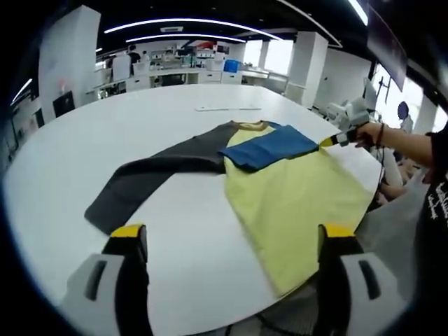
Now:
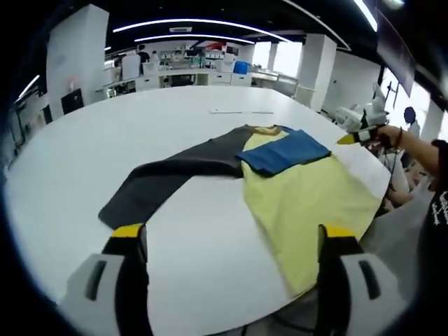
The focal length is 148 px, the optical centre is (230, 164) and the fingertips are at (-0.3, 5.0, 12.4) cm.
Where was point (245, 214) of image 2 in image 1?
[226, 210]
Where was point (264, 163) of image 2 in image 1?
[248, 158]
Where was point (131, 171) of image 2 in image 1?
[116, 170]
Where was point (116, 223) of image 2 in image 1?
[101, 222]
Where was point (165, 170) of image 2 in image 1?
[149, 168]
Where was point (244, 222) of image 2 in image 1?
[226, 218]
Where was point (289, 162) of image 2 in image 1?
[274, 157]
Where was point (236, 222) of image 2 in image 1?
[217, 218]
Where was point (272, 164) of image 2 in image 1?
[256, 159]
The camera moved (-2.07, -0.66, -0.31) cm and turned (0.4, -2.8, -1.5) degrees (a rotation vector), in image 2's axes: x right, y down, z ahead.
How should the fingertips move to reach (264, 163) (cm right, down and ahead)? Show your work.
Match in image 1: (248, 158)
Lens distortion: small
Without the rotation = (248, 158) rotated by (-0.4, 2.8, 1.5) degrees = (256, 160)
Shift in x = 256 - 264 = -8 px, too small to triangulate
Depth ~ 31.3 cm
Right of the camera ~ 7.4 cm
Down from the camera ~ -0.2 cm
From the fingertips = (right, down, depth) - fingertips = (7.4, -0.2, 31.3) - (-0.3, 5.0, 12.4) = (7.7, -5.2, 18.9) cm
Would closing now pinch that exact spot? no
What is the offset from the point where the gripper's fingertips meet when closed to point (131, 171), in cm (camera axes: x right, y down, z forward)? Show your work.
Match in image 1: (116, 170)
Lens distortion: too large to triangulate
Depth ~ 24.6 cm
Right of the camera ~ -19.9 cm
Down from the camera ~ 1.5 cm
From the fingertips = (right, down, depth) - fingertips = (-19.9, 1.5, 24.6) - (-0.3, 5.0, 12.4) = (-19.6, -3.5, 12.2) cm
Would closing now pinch that exact spot? no
